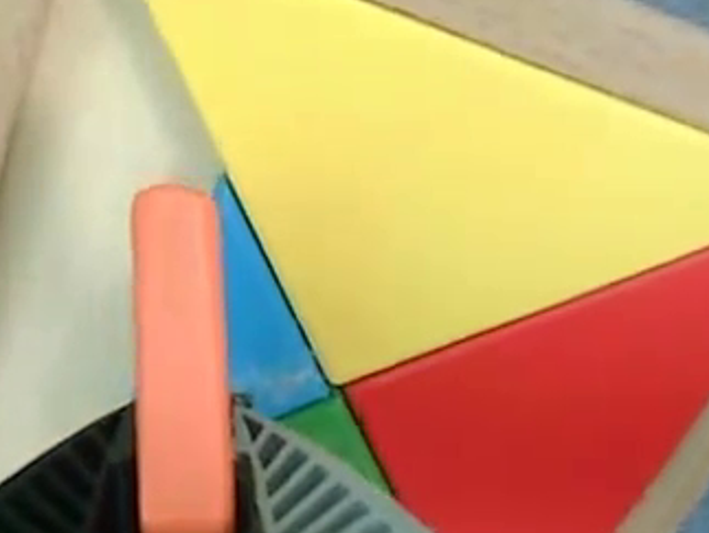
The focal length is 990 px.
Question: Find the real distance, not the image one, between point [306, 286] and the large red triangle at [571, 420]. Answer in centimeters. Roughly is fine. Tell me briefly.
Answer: Close to 4 centimeters.

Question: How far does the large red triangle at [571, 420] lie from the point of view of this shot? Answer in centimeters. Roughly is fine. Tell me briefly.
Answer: 14 centimeters, roughly.

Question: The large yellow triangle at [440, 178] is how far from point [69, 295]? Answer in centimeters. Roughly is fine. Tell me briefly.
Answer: Estimated: 5 centimeters.

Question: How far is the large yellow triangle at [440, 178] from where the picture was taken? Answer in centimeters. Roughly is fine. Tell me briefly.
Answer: Estimated at 12 centimeters.

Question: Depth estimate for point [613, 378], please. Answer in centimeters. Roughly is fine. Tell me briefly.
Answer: 14 centimeters.

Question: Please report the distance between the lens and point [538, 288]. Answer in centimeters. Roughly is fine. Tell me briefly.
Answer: 13 centimeters or so.

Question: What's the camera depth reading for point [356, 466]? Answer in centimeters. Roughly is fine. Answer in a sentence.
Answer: The depth is 14 centimeters.

